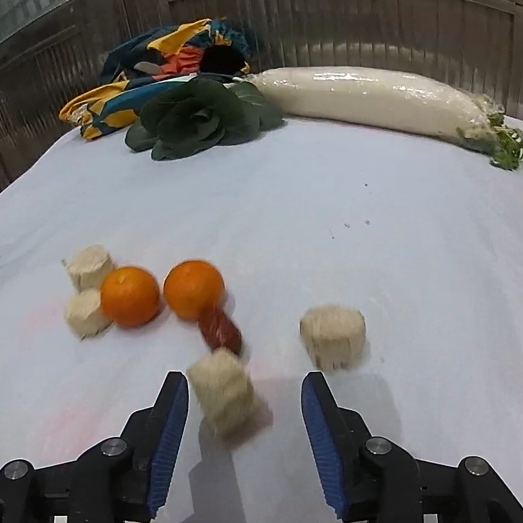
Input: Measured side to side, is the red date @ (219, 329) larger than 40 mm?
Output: no
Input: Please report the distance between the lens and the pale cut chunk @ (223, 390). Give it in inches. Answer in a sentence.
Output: From the viewpoint of this photo, the pale cut chunk @ (223, 390) is 4.7 in away.
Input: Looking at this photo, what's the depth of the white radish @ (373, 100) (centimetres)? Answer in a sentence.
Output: From the lens, the white radish @ (373, 100) is about 29.6 cm away.
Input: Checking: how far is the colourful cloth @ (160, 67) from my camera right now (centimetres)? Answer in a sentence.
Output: From the viewpoint of this photo, the colourful cloth @ (160, 67) is 46.2 cm away.
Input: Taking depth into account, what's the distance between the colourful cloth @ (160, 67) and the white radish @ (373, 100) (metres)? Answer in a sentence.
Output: A straight line from the colourful cloth @ (160, 67) to the white radish @ (373, 100) would be 0.367 m long.
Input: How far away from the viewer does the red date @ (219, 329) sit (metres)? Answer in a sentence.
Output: The red date @ (219, 329) is at a depth of 0.152 m.
